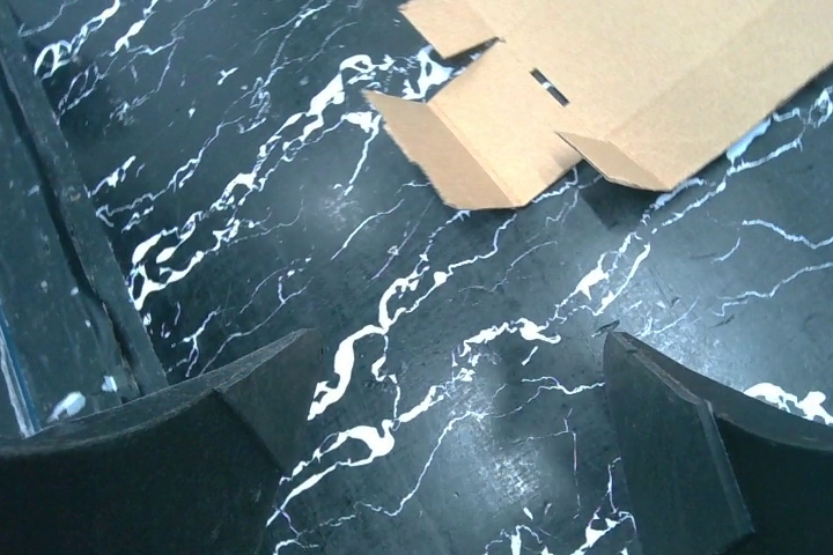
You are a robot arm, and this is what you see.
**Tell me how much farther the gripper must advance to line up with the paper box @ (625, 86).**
164 mm.

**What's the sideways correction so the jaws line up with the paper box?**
Best guess: 84 mm right.

